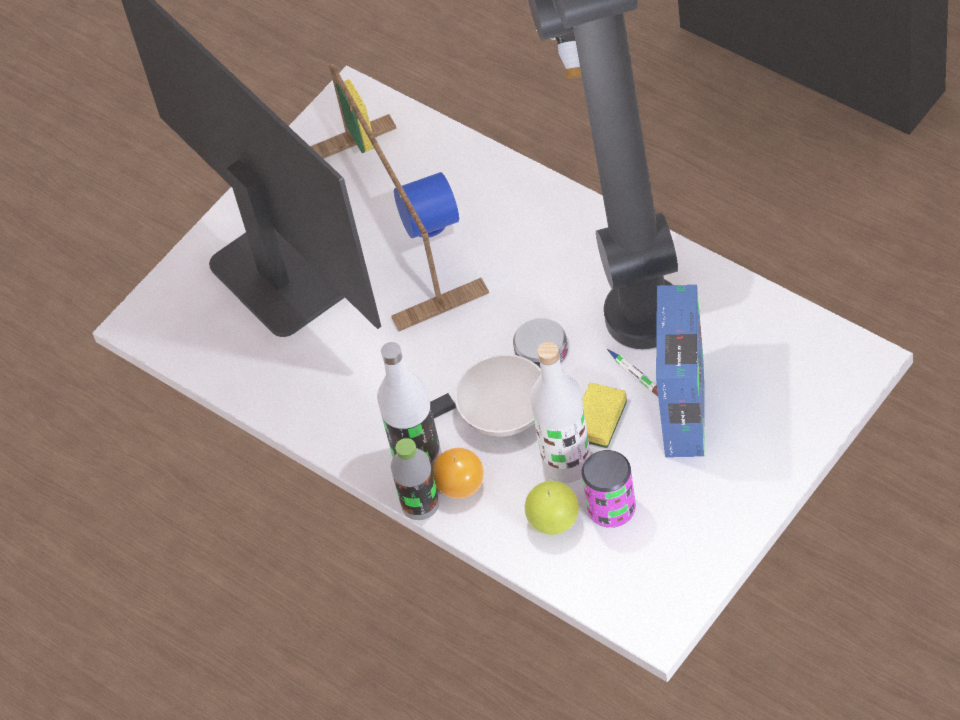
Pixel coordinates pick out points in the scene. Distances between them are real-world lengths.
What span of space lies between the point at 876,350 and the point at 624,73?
0.660 m

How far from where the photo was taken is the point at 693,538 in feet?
13.307

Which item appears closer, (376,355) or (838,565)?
(376,355)

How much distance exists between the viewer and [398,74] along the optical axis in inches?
232.57

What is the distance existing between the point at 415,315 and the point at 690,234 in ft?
4.419

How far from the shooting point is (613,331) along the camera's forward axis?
426.1 centimetres

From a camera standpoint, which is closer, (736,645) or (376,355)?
(376,355)

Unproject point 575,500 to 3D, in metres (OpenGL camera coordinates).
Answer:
(0.144, -0.211, -4.055)

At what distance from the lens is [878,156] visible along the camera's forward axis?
5620 millimetres

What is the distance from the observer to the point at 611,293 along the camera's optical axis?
4291 mm

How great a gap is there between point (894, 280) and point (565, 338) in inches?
54.22

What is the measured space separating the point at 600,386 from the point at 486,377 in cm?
18.3

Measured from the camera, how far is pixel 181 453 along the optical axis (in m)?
5.399

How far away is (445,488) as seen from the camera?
13.463ft

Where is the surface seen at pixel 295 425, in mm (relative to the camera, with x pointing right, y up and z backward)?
(-291, -103, -4260)

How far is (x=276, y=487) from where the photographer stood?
5325 millimetres

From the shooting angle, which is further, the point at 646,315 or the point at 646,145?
the point at 646,145
